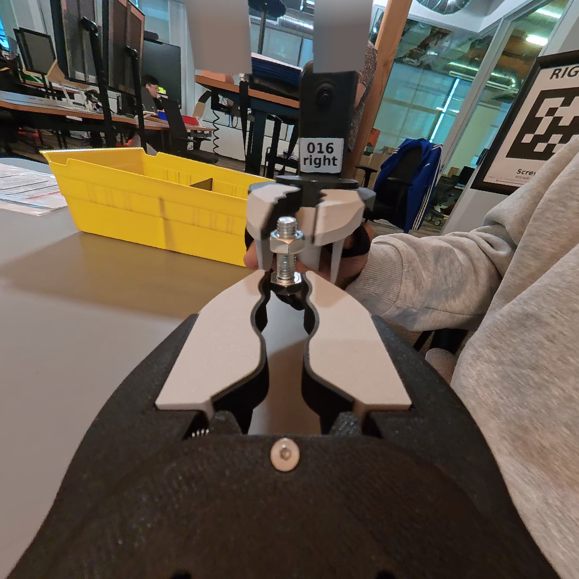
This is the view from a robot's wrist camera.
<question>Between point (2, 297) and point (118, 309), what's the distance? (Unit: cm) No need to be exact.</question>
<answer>10</answer>
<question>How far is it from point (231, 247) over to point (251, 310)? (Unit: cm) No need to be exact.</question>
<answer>27</answer>
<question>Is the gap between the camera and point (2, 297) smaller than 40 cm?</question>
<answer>yep</answer>
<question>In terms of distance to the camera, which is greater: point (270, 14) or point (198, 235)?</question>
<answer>point (270, 14)</answer>
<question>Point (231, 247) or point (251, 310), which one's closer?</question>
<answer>point (251, 310)</answer>
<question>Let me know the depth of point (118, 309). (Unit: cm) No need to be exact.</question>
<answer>25</answer>
